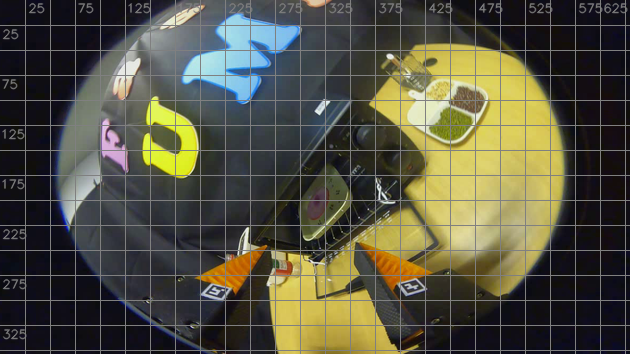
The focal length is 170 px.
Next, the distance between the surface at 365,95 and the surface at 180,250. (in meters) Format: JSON {"value_m": 1.304}
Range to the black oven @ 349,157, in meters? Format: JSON {"value_m": 0.212}
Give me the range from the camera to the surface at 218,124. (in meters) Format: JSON {"value_m": 0.515}
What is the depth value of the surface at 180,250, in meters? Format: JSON {"value_m": 0.700}
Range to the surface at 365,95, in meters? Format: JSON {"value_m": 0.475}
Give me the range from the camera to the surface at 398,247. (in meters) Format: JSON {"value_m": 0.218}
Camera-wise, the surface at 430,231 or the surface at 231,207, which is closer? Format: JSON {"value": "surface at 430,231"}
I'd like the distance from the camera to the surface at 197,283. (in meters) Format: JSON {"value_m": 0.058}
